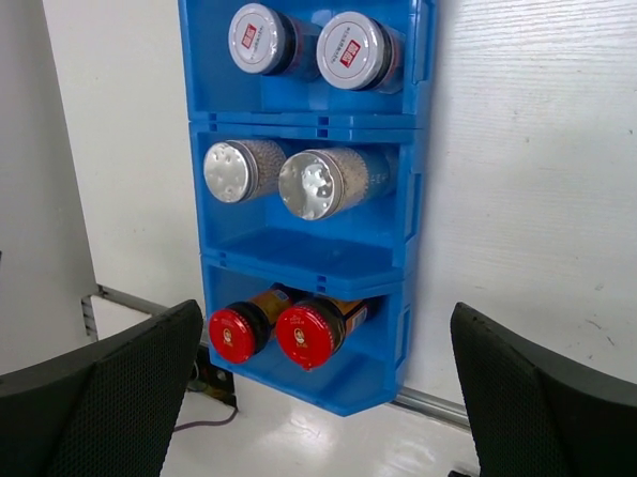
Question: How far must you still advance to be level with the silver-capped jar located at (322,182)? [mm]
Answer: 184mm

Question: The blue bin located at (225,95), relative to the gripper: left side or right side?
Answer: Left

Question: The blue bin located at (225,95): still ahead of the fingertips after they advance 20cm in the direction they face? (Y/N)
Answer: Y

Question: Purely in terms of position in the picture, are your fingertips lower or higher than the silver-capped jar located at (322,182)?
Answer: Lower

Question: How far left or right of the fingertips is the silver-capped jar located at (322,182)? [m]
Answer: 0.011m to the left

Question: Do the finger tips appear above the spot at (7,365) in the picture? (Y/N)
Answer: Y

